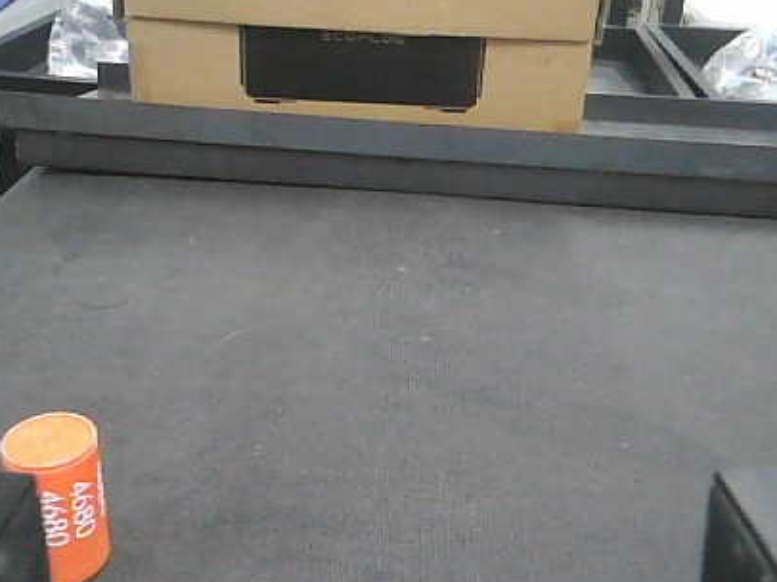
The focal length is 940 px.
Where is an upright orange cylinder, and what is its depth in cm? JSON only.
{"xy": [56, 496], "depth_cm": 45.6}
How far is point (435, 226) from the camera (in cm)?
87.9
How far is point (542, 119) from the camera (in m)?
0.98
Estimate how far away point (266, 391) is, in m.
0.64
